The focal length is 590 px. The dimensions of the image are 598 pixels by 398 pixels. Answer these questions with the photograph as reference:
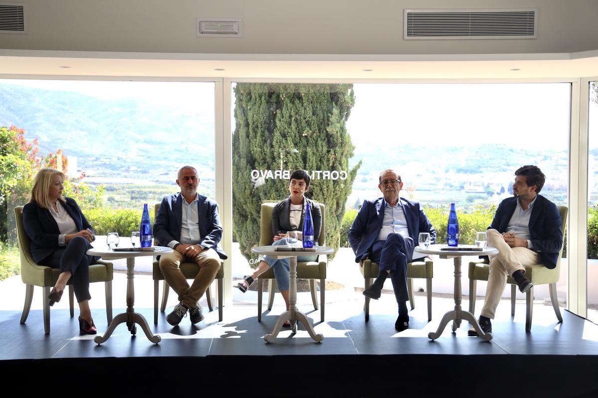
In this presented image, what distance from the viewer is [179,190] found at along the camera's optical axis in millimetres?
6195

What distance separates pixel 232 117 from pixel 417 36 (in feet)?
6.60

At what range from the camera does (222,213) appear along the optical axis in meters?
6.10

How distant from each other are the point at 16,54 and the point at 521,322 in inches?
197

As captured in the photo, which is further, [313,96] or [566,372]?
[313,96]

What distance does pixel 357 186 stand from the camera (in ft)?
20.4

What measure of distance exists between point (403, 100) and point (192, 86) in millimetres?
2211

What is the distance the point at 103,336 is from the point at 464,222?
12.4 feet

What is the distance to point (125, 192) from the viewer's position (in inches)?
243

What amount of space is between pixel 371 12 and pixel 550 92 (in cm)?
213

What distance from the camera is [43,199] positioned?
4.98 meters

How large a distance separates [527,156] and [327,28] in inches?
99.3

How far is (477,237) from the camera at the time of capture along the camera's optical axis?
4.53 metres

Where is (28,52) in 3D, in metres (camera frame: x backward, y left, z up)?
(-5.11, 2.34, 1.27)

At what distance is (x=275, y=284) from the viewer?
18.5 feet

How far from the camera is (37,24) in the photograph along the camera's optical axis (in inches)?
211

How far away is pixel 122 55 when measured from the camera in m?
5.15

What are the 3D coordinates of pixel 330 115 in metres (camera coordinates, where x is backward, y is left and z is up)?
(-6.14, -0.33, 0.87)

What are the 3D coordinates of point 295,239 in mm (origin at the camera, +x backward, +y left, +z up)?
(-4703, 30, -324)

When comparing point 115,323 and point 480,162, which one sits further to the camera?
point 480,162
